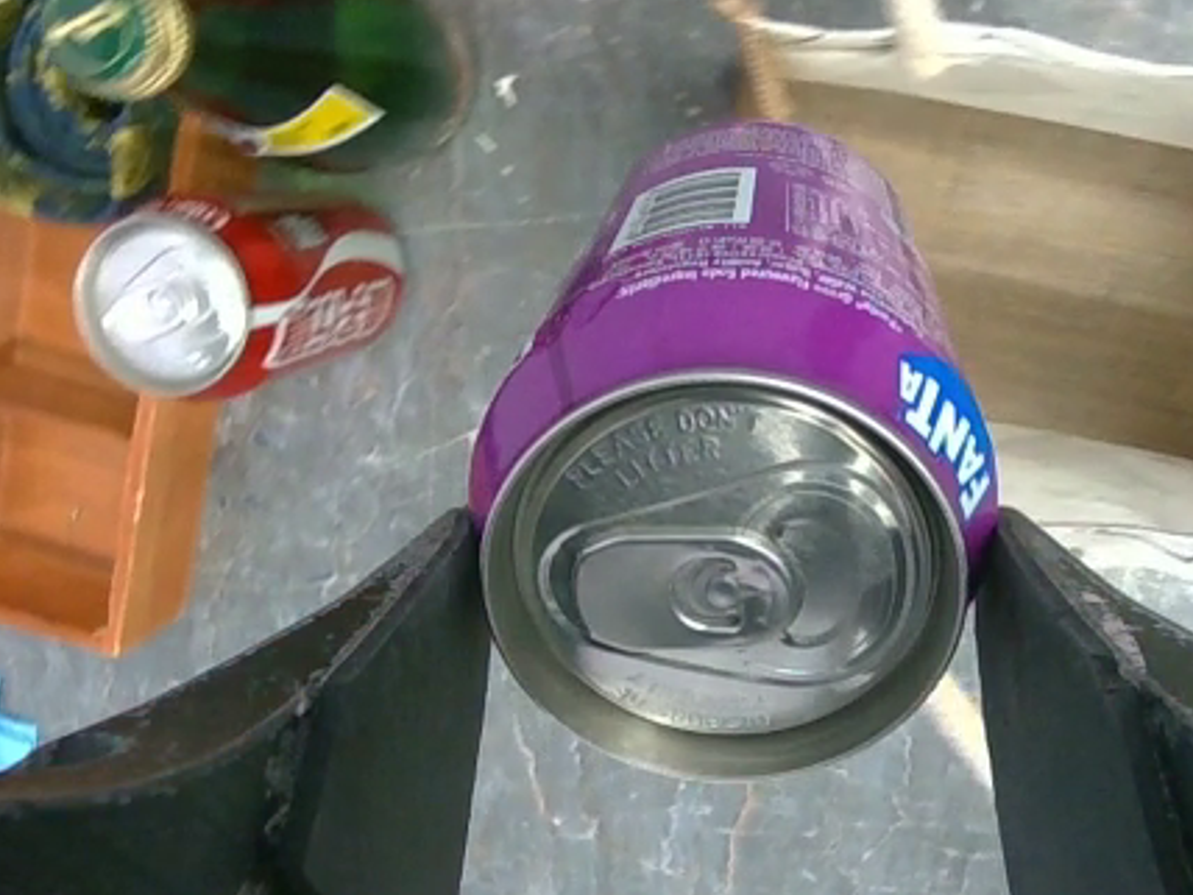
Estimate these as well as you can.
**Question:** For a two-finger grasp, how wide is the red cola can @ (207, 296)? Tell me briefly.
**Answer:** Around 0.059 m, I'd say.

**Question:** How long is the red cola can @ (207, 296) at its longest point? Answer in a sentence.
**Answer:** I'd say 0.111 m.

